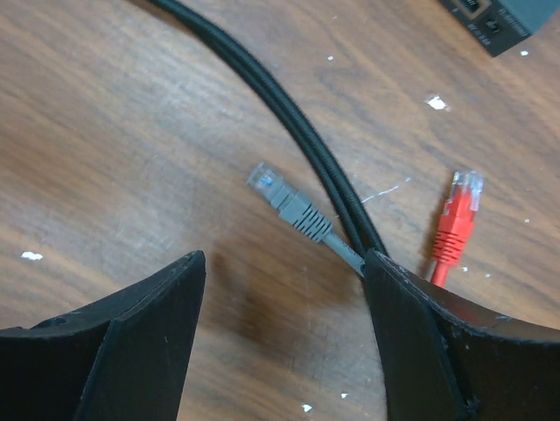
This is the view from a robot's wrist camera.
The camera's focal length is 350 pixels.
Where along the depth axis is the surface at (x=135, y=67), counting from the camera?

15.8 cm

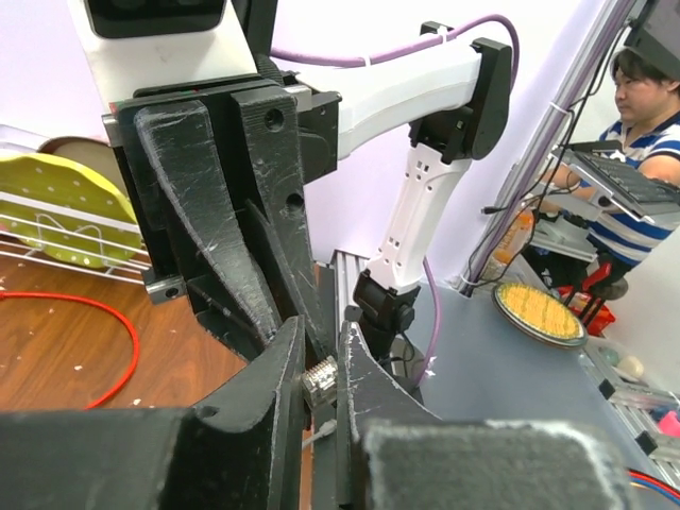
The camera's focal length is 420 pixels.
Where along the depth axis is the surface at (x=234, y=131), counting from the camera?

15.6 cm

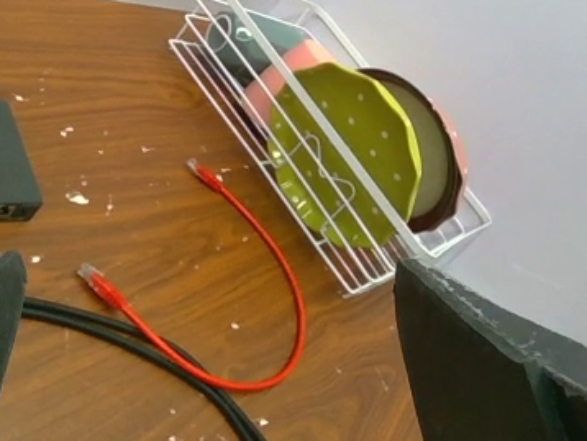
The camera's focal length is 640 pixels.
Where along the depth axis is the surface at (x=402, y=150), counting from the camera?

59.9 cm

